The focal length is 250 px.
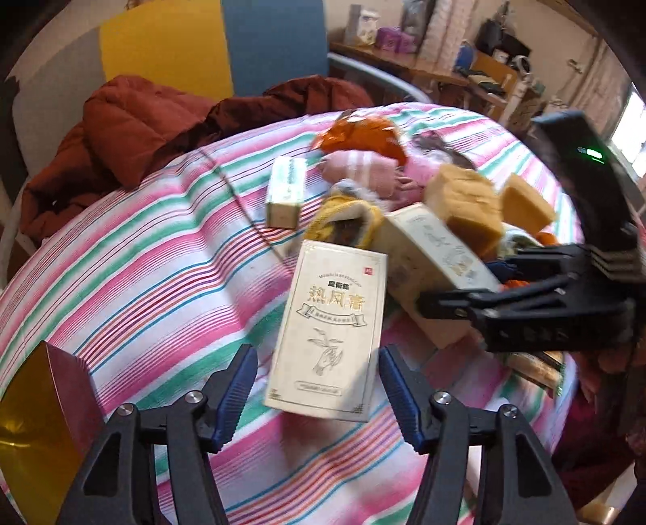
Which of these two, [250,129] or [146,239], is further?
[250,129]

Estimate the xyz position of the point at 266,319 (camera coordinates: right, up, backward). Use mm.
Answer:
(-37, -27, -175)

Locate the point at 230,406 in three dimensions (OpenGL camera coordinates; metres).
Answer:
(-0.032, -0.046, -0.079)

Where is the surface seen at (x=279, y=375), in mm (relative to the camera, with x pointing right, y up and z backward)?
(-18, -45, -111)

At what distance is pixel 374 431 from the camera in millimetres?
141

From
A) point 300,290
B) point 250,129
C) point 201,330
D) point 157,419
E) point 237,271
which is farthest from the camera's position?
point 250,129

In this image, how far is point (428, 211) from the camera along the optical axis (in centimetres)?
17.4

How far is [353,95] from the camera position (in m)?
0.39

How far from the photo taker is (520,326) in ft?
0.25

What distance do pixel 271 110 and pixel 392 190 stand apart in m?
0.29

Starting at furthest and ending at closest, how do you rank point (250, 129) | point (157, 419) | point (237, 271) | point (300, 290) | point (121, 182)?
point (250, 129) → point (121, 182) → point (237, 271) → point (300, 290) → point (157, 419)

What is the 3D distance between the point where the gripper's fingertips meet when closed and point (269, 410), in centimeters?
6.4

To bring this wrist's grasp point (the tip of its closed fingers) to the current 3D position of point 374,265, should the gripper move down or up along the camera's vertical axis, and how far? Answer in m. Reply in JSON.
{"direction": "up", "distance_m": 0.044}

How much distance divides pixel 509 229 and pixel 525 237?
0.02m

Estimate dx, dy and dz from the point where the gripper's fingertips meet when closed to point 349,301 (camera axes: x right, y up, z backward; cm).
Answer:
(1.6, 2.5, 0.6)

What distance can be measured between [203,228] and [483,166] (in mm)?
436

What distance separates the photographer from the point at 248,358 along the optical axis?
107 millimetres

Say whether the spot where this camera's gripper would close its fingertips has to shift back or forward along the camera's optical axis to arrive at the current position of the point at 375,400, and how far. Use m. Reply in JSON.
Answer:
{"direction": "forward", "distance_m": 0.020}

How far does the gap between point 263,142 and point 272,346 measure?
25.2 cm

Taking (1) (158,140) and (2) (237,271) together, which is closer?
(2) (237,271)

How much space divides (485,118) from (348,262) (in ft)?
2.52

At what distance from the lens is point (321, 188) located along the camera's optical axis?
0.24 metres

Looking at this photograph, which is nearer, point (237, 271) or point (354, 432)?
point (354, 432)

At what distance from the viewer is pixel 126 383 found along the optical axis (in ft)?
0.45

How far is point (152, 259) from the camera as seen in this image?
18.7cm

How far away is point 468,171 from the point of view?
18.1 centimetres

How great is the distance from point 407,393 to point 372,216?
118mm
